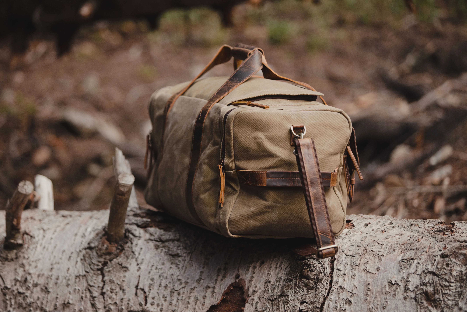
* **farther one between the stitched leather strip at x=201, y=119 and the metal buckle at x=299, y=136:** the stitched leather strip
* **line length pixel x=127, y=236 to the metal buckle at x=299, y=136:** 50.6 cm
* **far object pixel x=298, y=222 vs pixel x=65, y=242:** pixel x=65, y=242
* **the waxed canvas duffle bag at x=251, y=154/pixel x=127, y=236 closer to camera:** the waxed canvas duffle bag at x=251, y=154
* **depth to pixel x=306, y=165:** 75.0 cm
